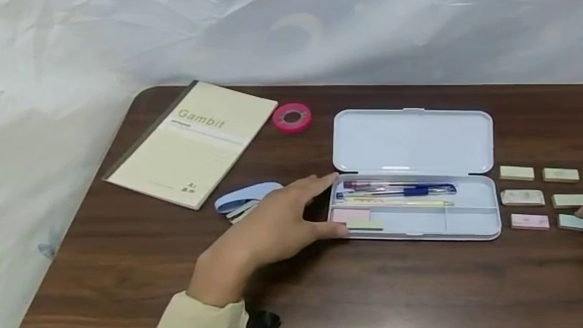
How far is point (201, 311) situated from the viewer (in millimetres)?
416

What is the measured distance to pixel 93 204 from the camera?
647 millimetres

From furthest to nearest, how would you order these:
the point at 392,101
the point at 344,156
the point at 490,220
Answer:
the point at 392,101 → the point at 344,156 → the point at 490,220

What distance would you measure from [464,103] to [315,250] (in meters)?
0.322

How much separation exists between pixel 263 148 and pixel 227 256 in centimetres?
23.8

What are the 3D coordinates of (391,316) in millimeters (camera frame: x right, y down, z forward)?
(103, 175, 476)

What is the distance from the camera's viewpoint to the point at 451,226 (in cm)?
51.2

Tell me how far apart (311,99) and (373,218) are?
0.814 feet

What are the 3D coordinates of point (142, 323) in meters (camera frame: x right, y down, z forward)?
(-0.148, 0.180, 0.523)

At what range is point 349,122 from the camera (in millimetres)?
579

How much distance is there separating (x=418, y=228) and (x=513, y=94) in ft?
0.973

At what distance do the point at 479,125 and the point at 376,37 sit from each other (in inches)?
7.58

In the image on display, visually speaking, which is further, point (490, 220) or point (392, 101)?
point (392, 101)

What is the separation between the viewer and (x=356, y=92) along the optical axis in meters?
0.706

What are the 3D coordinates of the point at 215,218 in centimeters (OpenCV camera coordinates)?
(-9.0, 7.4, 59.9)

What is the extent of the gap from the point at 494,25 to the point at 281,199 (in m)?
0.351

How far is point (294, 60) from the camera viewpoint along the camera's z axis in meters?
0.686

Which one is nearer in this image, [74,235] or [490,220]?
[490,220]

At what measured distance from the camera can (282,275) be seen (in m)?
0.536

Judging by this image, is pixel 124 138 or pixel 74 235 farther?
pixel 124 138

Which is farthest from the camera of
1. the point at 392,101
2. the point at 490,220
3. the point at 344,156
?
the point at 392,101

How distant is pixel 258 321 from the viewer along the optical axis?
0.488 metres

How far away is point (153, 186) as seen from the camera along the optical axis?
63.8 centimetres
